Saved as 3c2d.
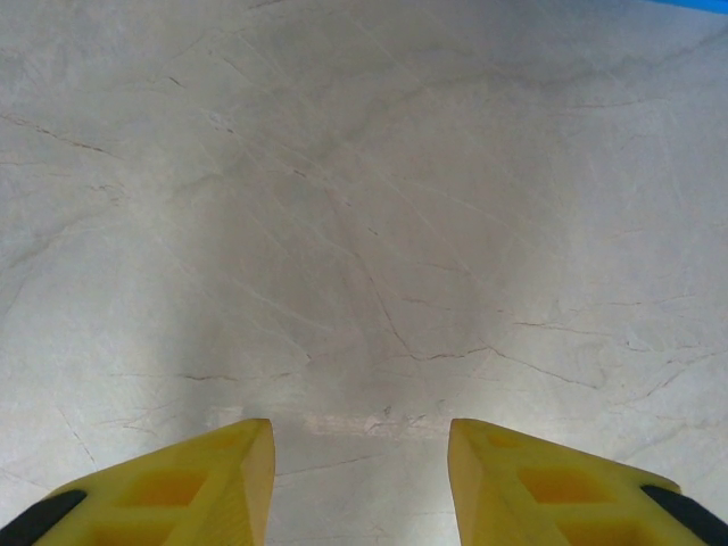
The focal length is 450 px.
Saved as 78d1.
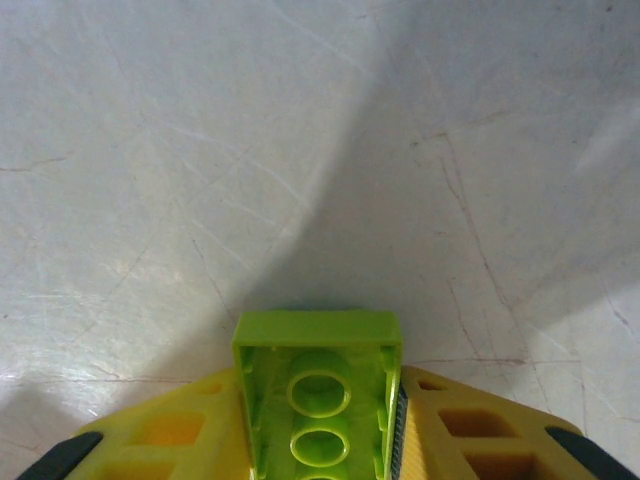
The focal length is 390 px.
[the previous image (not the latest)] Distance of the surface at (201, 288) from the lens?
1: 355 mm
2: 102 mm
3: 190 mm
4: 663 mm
3
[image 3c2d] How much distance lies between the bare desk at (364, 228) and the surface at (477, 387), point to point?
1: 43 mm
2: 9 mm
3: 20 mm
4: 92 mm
4
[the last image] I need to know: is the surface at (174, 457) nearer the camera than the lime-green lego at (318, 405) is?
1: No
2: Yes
2
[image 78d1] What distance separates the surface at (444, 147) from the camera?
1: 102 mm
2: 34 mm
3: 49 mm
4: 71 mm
4
